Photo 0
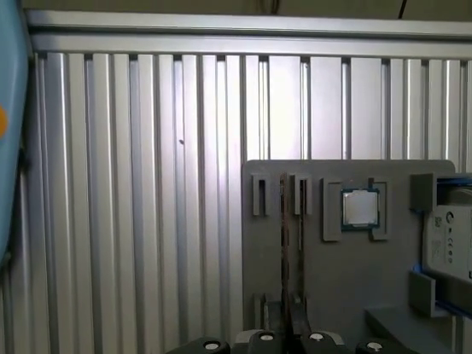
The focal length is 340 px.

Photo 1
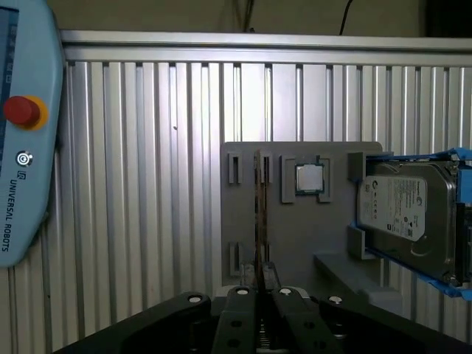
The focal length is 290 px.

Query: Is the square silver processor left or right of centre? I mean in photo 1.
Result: right
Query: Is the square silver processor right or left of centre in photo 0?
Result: right
